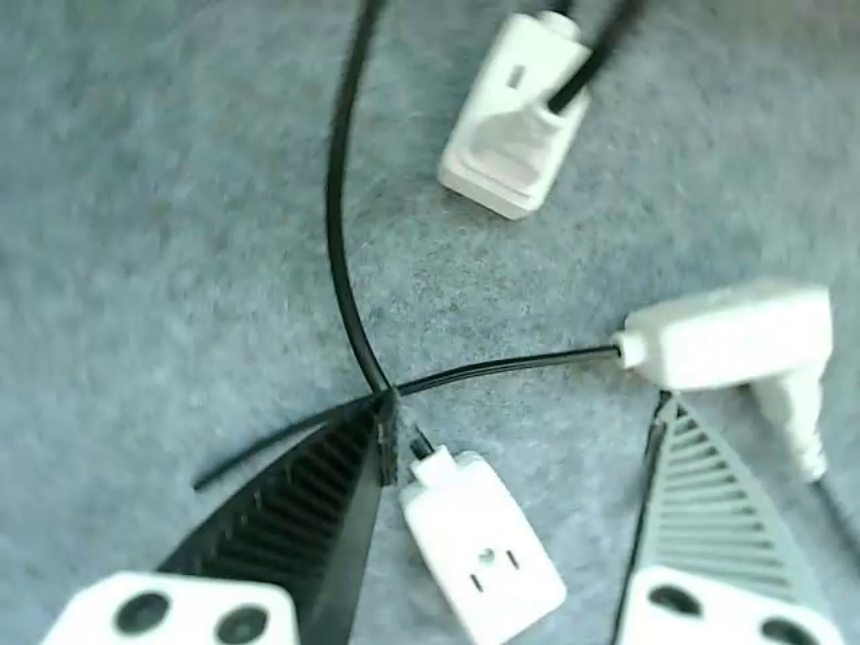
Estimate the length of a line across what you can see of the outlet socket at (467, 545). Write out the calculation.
Physical span ≈ 2.9 cm
Edges: (430, 568), (523, 513)
Span in pixels = √((523 − 430)² + (568 − 513)²) = 108 px
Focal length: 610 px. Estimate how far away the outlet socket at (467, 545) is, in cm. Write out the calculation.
Distance from the camera = focal length × physical span ÷ span in pixels = 610 × 2.9 ÷ 108 = 16.4 cm
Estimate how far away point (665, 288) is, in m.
0.189
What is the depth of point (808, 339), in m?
0.165
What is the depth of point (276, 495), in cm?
9.7
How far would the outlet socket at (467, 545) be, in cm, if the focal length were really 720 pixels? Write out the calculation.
Distance from the camera = focal length × physical span ÷ span in pixels = 720 × 2.9 ÷ 108 = 19.3 cm
